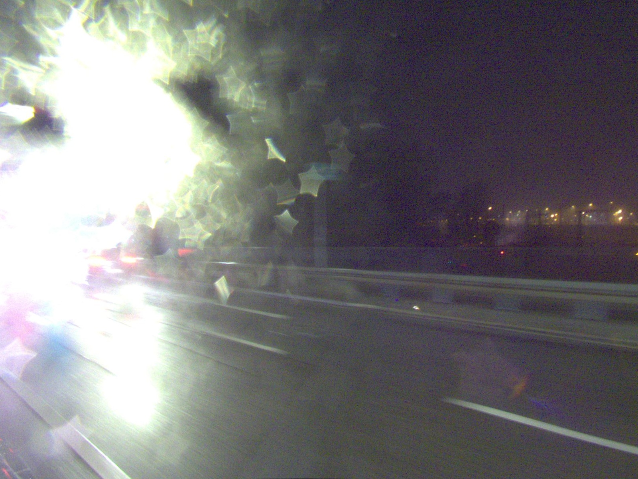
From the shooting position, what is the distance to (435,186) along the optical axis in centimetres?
5604

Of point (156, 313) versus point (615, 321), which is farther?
point (156, 313)

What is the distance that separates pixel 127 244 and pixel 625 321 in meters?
39.6

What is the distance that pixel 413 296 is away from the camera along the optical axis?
30.9ft

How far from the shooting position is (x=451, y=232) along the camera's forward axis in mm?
71580

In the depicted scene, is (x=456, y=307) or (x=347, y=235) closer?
(x=456, y=307)

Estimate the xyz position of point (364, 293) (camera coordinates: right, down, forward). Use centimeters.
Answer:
(114, 131, 1008)

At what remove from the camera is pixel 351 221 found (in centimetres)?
2353

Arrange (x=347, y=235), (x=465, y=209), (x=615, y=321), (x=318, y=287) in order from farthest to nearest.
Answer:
(x=465, y=209)
(x=347, y=235)
(x=318, y=287)
(x=615, y=321)

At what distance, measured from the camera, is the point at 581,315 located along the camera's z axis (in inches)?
273

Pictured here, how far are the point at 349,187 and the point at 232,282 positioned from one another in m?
8.86

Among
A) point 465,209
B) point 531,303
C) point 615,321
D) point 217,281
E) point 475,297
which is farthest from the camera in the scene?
point 465,209

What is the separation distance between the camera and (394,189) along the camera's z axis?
946 inches

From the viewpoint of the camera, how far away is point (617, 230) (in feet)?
67.7

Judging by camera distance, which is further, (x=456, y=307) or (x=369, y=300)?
(x=369, y=300)

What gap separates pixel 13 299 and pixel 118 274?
3372mm

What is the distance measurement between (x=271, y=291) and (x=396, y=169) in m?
49.4

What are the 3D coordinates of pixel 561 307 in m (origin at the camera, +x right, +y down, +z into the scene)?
(4.59, 1.25, 7.72)

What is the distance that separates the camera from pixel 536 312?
7.35 meters

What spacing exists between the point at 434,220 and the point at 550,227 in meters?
15.8

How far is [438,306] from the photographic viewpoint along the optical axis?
8444mm

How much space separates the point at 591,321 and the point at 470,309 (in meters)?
1.98

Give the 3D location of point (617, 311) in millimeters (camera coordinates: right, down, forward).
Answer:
(5215, 1223, 7145)
